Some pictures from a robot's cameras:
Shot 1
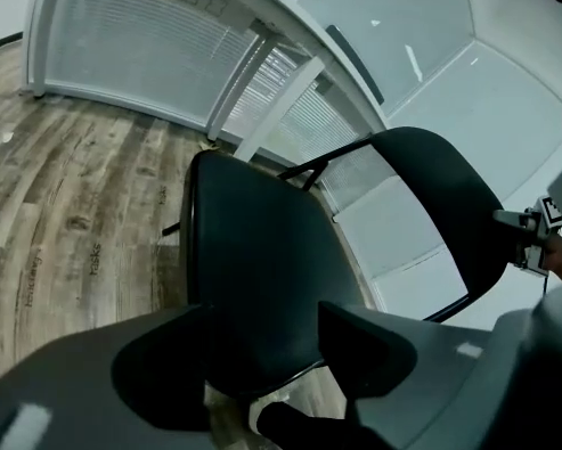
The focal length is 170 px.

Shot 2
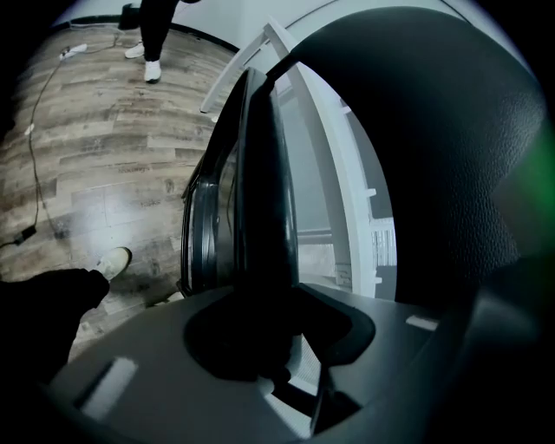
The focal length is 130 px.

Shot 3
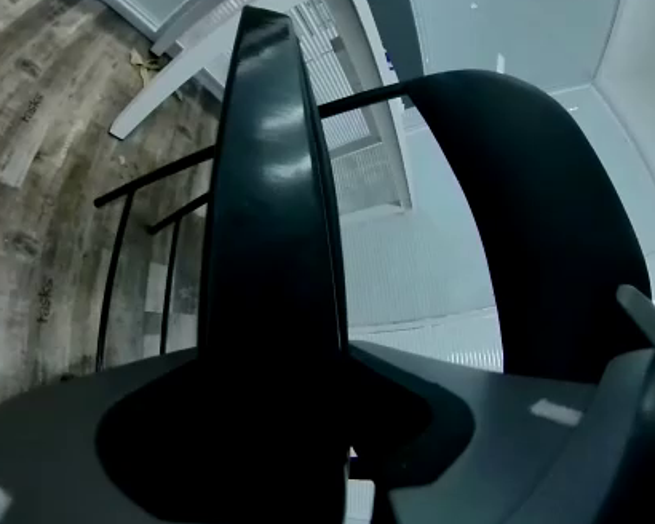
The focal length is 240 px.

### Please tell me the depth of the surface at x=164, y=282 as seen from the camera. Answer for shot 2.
around 0.507 meters

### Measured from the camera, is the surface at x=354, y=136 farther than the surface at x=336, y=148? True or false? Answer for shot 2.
true

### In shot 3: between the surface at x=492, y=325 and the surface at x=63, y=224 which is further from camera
the surface at x=492, y=325

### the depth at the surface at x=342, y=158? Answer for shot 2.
around 0.253 meters

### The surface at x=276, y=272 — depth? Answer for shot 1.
around 0.235 meters

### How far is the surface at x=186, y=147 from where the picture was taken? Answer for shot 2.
around 0.652 meters

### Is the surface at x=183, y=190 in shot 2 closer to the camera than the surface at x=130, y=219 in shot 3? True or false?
false

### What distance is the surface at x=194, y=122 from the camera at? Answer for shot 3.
around 0.810 meters

